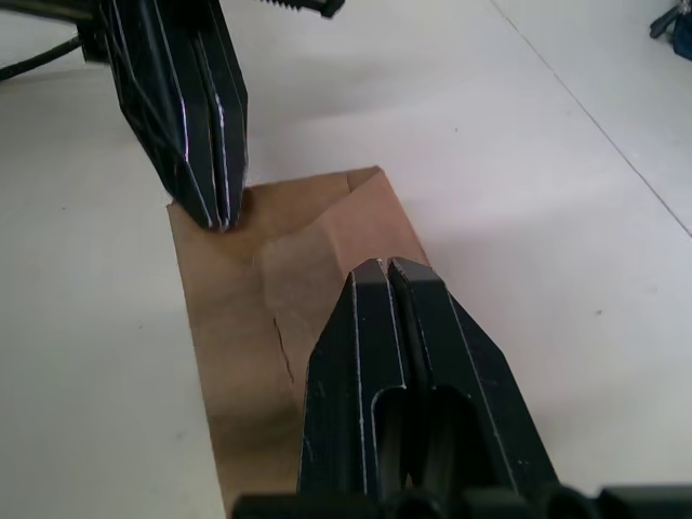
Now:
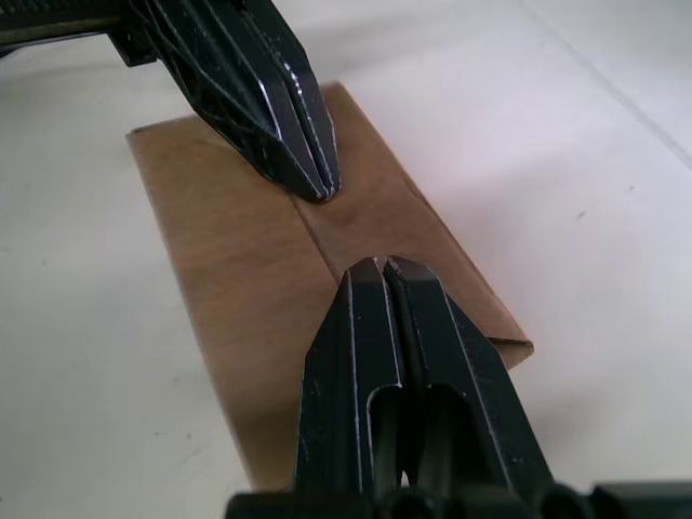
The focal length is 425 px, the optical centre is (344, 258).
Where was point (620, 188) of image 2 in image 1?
[645, 290]
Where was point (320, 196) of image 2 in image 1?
moved
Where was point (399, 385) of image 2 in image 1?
on the gripper
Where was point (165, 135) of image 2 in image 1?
hidden
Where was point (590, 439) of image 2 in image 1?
out of view
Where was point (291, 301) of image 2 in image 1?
hidden
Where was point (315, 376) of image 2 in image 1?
on the gripper
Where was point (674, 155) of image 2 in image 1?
out of view
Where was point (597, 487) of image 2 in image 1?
on the gripper
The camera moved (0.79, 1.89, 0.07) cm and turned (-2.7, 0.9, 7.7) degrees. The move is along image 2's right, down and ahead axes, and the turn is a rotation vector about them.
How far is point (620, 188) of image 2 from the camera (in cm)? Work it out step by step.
In image 1: (645, 290)
Lens distortion: small
Corrected for the turn = (645, 290) rotated by (2.7, -0.9, -7.7) degrees = (635, 230)
Shift in y = 230 - 188 = 42 px
Pixels from centre = 230 - 258 = -28 px
Depth = (focal length × move down - pixels from centre × move ahead) / shift = (425 × 1.89 - (-28) × 0.07) / 42 = (803.25 - (-1.96)) / 42 = 805.21 / 42 = 19.2 cm
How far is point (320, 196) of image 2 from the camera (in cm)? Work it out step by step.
In image 1: it moved, so can't triangulate
Depth by eye ≈ 10.4 cm
